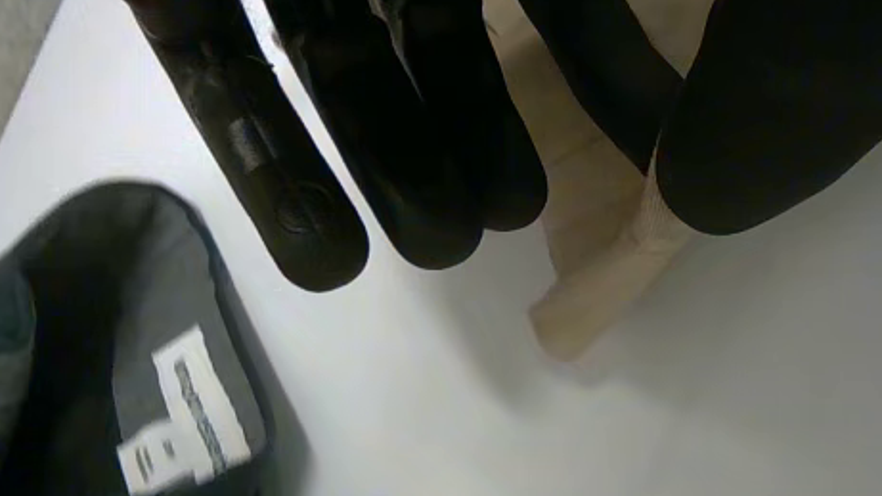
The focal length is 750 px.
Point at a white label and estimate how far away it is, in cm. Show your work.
Position in the image: (201, 412)
Edges: (171, 416), (226, 393)
Apparent span = sqrt((226 - 171)**2 + (416 - 393)**2) = 60 px
Actual span ~ 1.7 cm
Distance = focal length * actual span / apparent span = 750 * 1.7 / 60 = 21.2 cm
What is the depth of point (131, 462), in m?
0.202
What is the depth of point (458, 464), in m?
0.174
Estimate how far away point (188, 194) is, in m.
0.294
